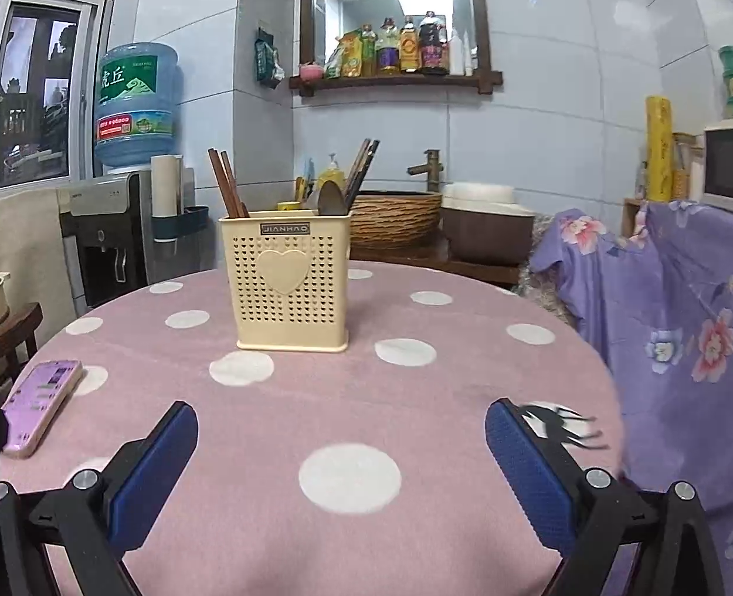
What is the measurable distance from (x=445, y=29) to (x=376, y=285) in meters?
0.970

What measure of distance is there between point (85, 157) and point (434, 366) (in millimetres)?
1270

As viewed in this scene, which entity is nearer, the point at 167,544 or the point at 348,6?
the point at 167,544

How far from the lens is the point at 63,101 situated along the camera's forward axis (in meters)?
0.753

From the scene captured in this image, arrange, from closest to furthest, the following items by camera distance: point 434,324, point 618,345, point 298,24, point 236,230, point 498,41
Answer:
1. point 236,230
2. point 434,324
3. point 618,345
4. point 498,41
5. point 298,24

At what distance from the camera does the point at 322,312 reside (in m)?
0.396

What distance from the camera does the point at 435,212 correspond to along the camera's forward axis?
95.5 cm

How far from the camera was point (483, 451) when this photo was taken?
0.255 metres

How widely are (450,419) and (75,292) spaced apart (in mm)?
1194

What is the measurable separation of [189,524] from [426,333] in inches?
14.10

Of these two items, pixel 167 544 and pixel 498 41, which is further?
pixel 498 41

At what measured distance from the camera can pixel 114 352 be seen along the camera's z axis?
1.230 feet

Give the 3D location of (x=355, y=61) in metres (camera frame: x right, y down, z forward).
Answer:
(-0.024, -0.825, 1.064)

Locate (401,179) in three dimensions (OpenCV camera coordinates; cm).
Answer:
(13.0, -43.0, 125.9)

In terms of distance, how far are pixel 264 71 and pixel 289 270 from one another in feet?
3.077

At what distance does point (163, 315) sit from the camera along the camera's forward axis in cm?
49.7

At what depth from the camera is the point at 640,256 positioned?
2.384 feet

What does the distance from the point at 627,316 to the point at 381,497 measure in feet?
2.586

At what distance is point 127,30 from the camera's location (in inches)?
33.36

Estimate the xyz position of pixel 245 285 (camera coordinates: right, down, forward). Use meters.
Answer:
(-0.133, -0.014, 0.384)

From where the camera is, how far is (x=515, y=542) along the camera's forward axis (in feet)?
0.561

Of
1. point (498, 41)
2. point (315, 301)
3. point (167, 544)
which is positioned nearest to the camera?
point (167, 544)

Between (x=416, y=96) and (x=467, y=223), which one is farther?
(x=416, y=96)
